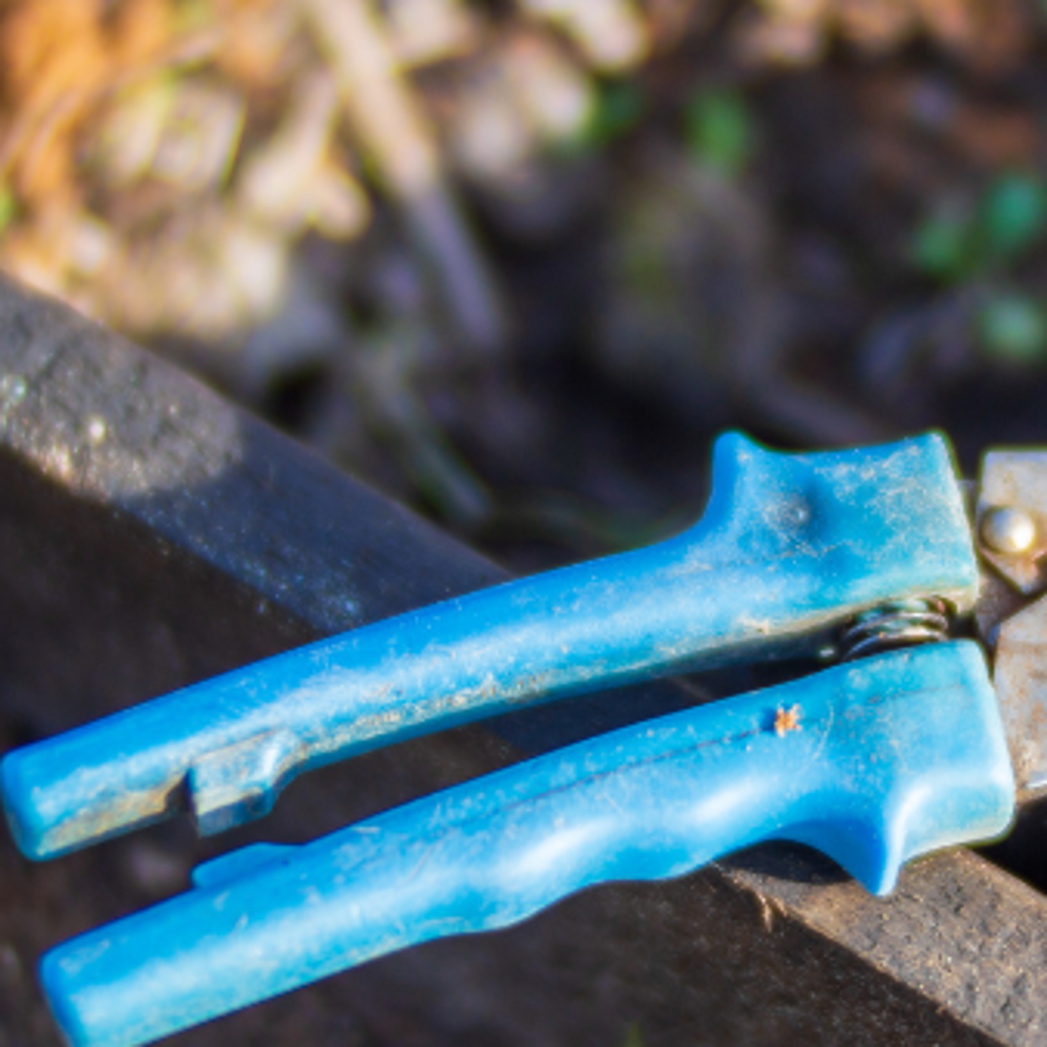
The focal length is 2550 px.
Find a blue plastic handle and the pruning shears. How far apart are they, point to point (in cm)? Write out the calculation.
Blue plastic handle: pixel (565, 841), depth ~ 27.4 cm
Pruning shears: pixel (844, 744), depth ~ 28.0 cm
Offset in the image plane ~ 3.2 cm
Depth offset = 28.0 - 27.4 = 0.6 cm
Straight-line distance = sqrt(offset in the image plane**2 + depth offset**2) = sqrt(3.2**2 + 0.6**2) = 3.3 cm
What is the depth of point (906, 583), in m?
0.291
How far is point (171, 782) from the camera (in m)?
0.278
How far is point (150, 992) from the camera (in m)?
0.266
